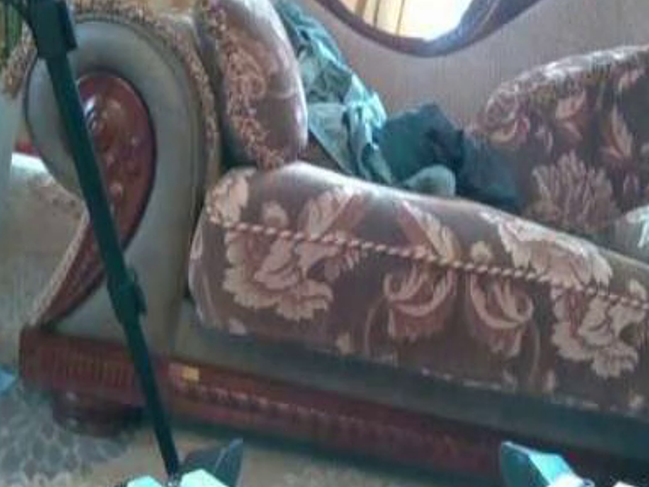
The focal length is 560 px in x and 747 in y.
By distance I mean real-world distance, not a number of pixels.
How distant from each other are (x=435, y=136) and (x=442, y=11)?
3.586ft

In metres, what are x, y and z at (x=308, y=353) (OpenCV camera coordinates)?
(-0.030, 0.160, 1.066)

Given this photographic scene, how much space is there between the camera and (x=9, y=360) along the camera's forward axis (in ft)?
4.023

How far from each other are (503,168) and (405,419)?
657mm

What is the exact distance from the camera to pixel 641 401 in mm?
1038

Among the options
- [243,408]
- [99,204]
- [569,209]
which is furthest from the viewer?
[569,209]

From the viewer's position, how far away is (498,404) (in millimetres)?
1111

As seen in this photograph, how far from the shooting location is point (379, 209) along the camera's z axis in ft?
3.330

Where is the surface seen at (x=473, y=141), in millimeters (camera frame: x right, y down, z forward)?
(402, -205, 1485)

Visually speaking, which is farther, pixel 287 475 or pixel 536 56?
pixel 536 56

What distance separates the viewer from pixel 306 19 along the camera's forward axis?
5.516 feet

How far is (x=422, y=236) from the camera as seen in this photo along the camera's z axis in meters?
1.004

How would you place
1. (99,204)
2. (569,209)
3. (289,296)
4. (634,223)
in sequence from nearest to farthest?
(99,204) < (289,296) < (634,223) < (569,209)

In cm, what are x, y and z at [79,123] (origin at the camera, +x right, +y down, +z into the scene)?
(-23.5, -8.7, 54.4)

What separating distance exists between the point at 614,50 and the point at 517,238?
36.89 inches

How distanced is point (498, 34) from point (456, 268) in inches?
43.80

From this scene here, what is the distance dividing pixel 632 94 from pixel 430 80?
0.616 metres

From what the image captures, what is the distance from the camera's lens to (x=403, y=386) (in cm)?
108.9

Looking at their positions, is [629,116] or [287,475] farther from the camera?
[629,116]

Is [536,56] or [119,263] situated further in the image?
[536,56]

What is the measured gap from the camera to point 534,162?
1.583 metres

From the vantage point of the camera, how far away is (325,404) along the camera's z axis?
1.093 m

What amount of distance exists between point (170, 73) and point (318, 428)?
57.2cm
